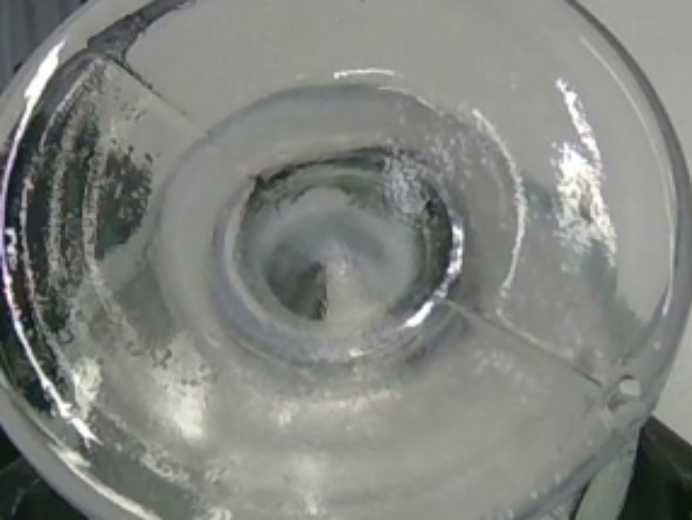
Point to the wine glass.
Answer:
(335, 250)

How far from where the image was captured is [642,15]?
465 millimetres

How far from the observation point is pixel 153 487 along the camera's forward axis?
0.090m

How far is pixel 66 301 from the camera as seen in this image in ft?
0.316

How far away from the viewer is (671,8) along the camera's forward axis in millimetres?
459

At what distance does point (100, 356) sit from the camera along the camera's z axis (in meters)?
0.095
